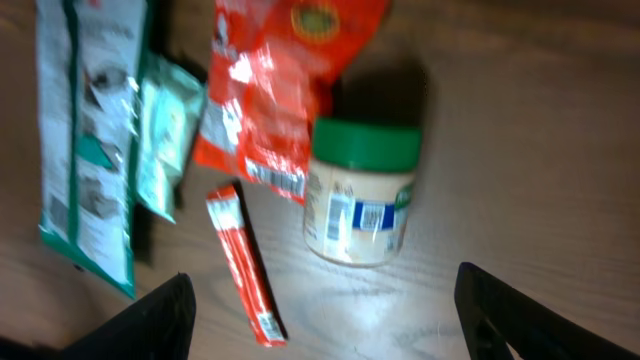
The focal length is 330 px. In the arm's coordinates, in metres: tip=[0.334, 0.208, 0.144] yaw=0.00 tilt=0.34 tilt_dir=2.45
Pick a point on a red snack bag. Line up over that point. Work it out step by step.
Red snack bag: at (271, 100)
Going straight down, the gripper lands at: (360, 210)
Offset right in the image ~ -0.062 m
Offset up in the image ~ 0.059 m
Image right, in the arm's axes = (cos(yaw), sin(yaw)) = (cos(0.00), sin(0.00)) = (1.000, 0.000)
Image up, in the arm's axes = (-sin(yaw), cos(yaw)) = (0.000, 1.000)
Move = offset right * image right + offset up * image up = -0.062 * (1.000, 0.000) + 0.059 * (0.000, 1.000) = (-0.062, 0.059) m
Goal = tip + move = (0.334, 0.208) + (-0.062, 0.059) = (0.272, 0.267) m
Distance to move = sqrt((-0.062)**2 + 0.059**2) = 0.086 m
Lined up before the move (within 0.02 m)? 0.086 >= 0.02, so no
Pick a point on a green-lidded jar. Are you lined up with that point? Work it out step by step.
Green-lidded jar: at (360, 195)
Going straight down, the gripper lands at: (360, 210)
Offset right in the image ~ 0.000 m
Offset up in the image ~ 0.008 m
Image right, in the arm's axes = (cos(yaw), sin(yaw)) = (cos(0.00), sin(0.00)) = (1.000, 0.000)
Image up, in the arm's axes = (-sin(yaw), cos(yaw)) = (0.000, 1.000)
Move = offset right * image right + offset up * image up = 0.000 * (1.000, 0.000) + 0.008 * (0.000, 1.000) = (0.000, 0.008) m
Goal = tip + move = (0.334, 0.208) + (0.000, 0.008) = (0.334, 0.216) m
Distance to move = sqrt(0.000**2 + 0.008**2) = 0.008 m
Lined up (within 0.02 m)? 0.008 < 0.02, so yes
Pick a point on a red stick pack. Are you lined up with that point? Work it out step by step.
Red stick pack: at (245, 264)
Going straight down, the gripper lands at: (360, 210)
Offset right in the image ~ -0.105 m
Offset up in the image ~ -0.077 m
Image right, in the arm's axes = (cos(yaw), sin(yaw)) = (cos(0.00), sin(0.00)) = (1.000, 0.000)
Image up, in the arm's axes = (-sin(yaw), cos(yaw)) = (0.000, 1.000)
Move = offset right * image right + offset up * image up = -0.105 * (1.000, 0.000) + (-0.077) * (0.000, 1.000) = (-0.105, -0.077) m
Goal = tip + move = (0.334, 0.208) + (-0.105, -0.077) = (0.229, 0.131) m
Distance to move = sqrt((-0.105)**2 + (-0.077)**2) = 0.130 m
Lined up (within 0.02 m)? 0.130 >= 0.02, so no
